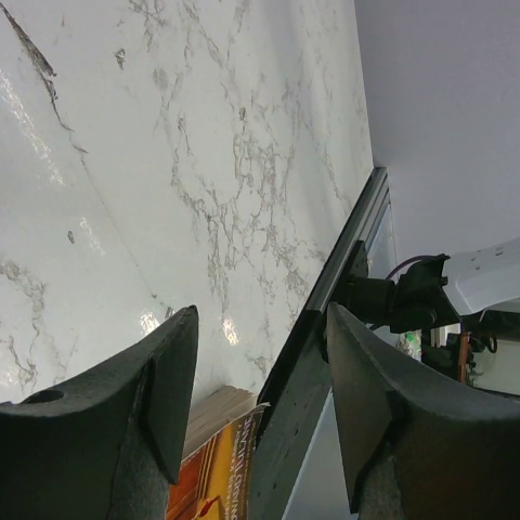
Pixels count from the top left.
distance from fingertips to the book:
8.2 inches
